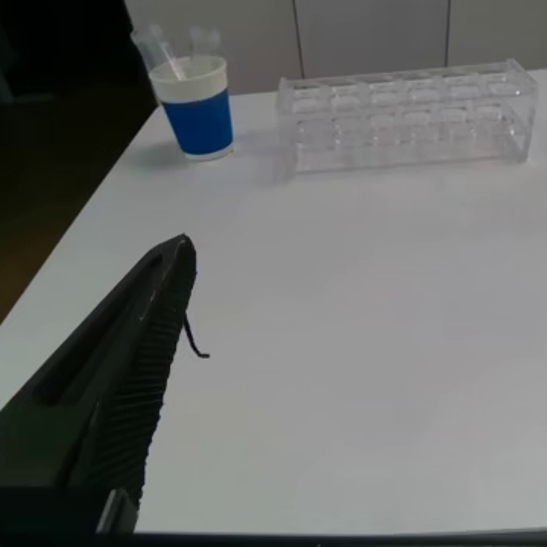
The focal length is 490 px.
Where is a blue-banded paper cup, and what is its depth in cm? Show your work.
Position in the image: (195, 98)
Endpoints: (186, 58), (197, 159)
Size in pixels = √((197 - 186)² + (159 - 58)²) = 102 px
Actual size ≈ 10.8 cm
Depth = focal length · actual size / size in pixels = 490 · 10.8 / 102 = 51.9 cm
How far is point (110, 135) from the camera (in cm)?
258.3
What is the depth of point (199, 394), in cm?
30.3
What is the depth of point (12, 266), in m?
1.78
